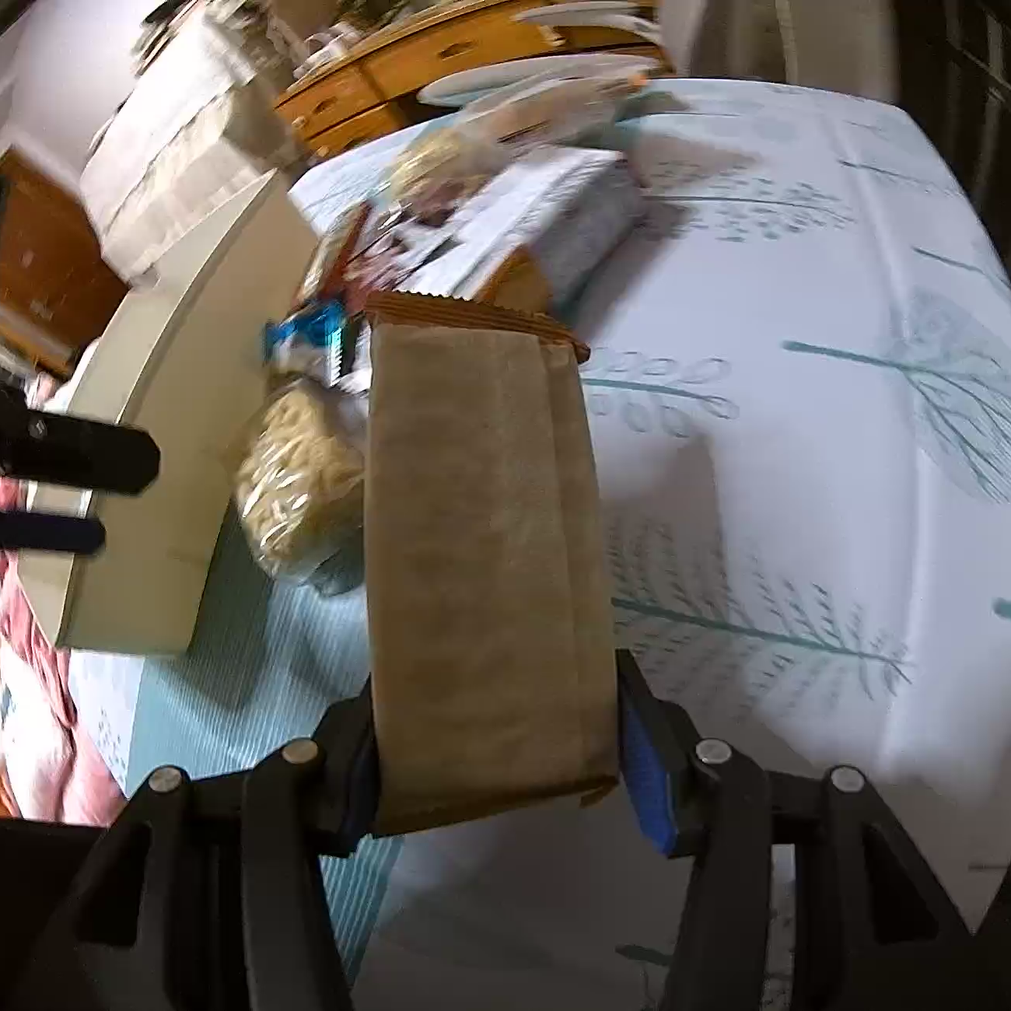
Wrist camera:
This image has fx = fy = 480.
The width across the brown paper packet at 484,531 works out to 2.2 in.
